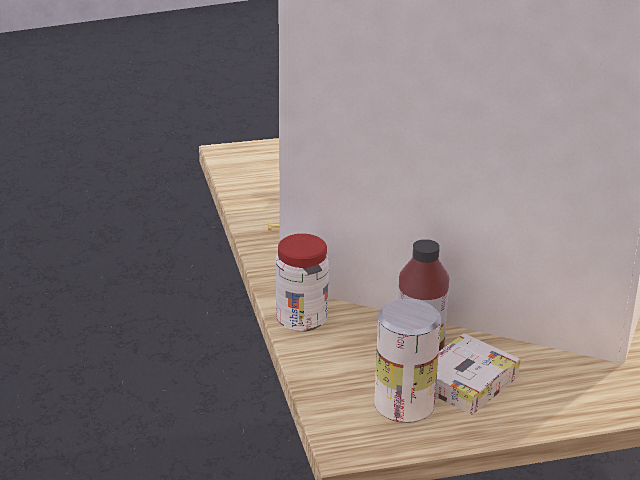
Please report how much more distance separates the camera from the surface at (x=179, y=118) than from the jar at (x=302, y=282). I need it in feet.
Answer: 7.2 feet
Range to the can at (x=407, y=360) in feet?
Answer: 4.3 feet
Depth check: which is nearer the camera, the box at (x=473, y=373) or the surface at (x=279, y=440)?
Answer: The box at (x=473, y=373)
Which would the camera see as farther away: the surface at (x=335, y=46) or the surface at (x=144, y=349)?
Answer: The surface at (x=144, y=349)
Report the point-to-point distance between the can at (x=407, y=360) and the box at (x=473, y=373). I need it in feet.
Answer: 0.4 feet
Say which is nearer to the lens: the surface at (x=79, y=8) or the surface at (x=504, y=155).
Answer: The surface at (x=504, y=155)
